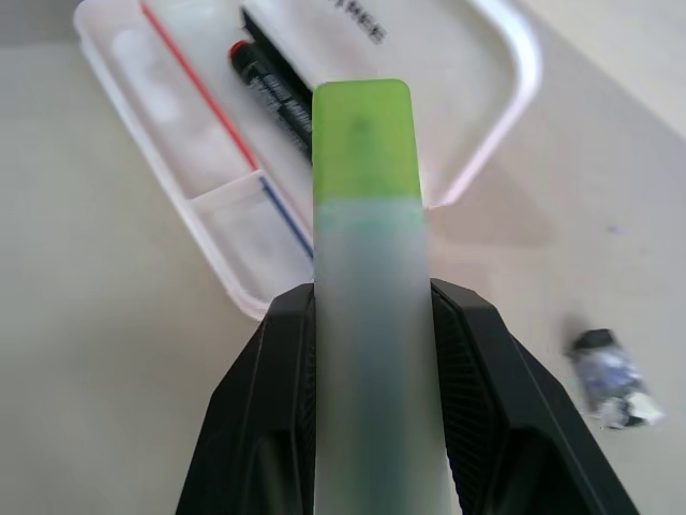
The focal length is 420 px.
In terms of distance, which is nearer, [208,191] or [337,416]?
[337,416]

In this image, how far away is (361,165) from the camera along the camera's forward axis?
0.098m

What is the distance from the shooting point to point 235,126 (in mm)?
226

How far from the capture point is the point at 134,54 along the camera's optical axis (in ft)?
0.757

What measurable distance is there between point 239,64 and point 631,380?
0.801 ft

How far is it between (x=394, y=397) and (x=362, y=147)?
5.6 centimetres

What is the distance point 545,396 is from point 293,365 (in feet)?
0.123

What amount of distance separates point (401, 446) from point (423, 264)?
36 millimetres

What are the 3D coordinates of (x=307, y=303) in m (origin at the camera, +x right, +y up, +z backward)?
(-0.006, -0.009, -0.085)

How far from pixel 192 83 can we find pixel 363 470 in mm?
223

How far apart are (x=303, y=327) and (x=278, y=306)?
1.0 cm

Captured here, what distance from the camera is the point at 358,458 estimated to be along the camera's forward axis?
77 mm

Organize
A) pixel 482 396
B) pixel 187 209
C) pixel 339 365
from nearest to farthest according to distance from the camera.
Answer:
pixel 482 396 → pixel 339 365 → pixel 187 209

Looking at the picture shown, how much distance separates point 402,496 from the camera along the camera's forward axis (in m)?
0.075

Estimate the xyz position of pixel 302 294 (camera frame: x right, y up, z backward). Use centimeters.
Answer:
(-0.7, -0.8, -9.0)

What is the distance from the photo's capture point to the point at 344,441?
0.078m

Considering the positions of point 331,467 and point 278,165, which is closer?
point 331,467

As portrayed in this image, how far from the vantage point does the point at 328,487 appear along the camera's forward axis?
0.255ft

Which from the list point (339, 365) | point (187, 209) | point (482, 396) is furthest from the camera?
point (187, 209)

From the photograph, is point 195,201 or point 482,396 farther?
point 195,201

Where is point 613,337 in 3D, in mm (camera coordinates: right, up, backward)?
(128, -37, -194)

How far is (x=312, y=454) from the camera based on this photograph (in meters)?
0.070

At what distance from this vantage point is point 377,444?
77mm
